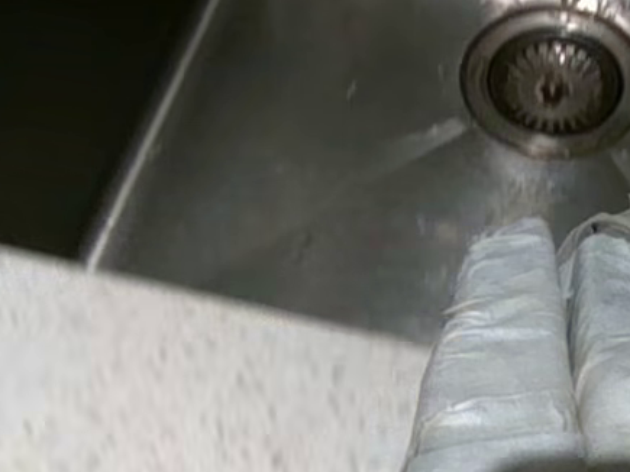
Prompt: Report the depth value at point (420, 212).
a. 54.5 cm b. 38.6 cm
Response: a

Prompt: Measure the straight-line distance from point (567, 83) to point (36, 316).
a. 11.0 cm b. 38.4 cm c. 20.5 cm d. 5.9 cm
Response: b

Prompt: What distance is there between point (377, 313) and point (113, 42)?
a. 21.7 cm b. 36.2 cm
Response: a

Prompt: please estimate depth for point (249, 385)
a. 28.0 cm b. 99.2 cm c. 186.6 cm d. 52.7 cm
Response: a

Prompt: Is point (567, 83) nearer than 20 cm to the camera or not?
a. No b. Yes
Response: a

